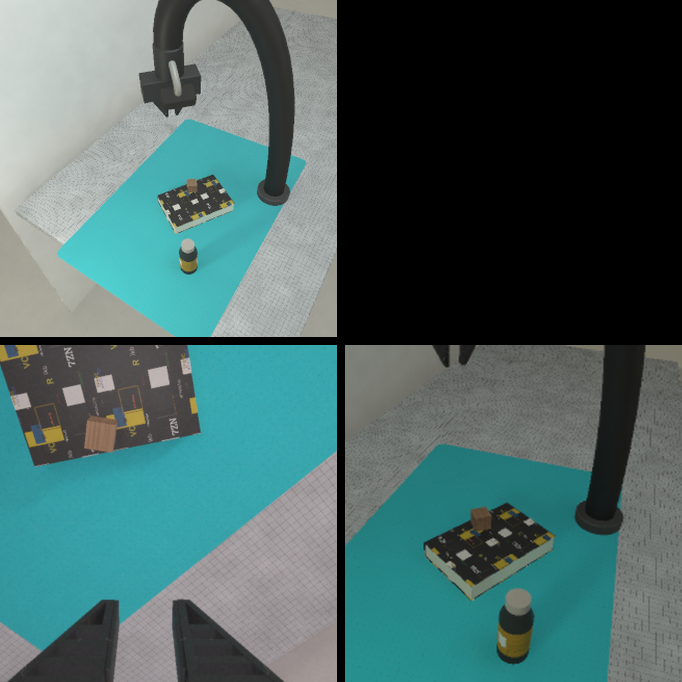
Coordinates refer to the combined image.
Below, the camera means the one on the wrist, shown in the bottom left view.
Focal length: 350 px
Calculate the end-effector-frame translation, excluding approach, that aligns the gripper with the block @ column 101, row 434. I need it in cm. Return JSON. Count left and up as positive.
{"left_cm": 4.3, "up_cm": 1.6}

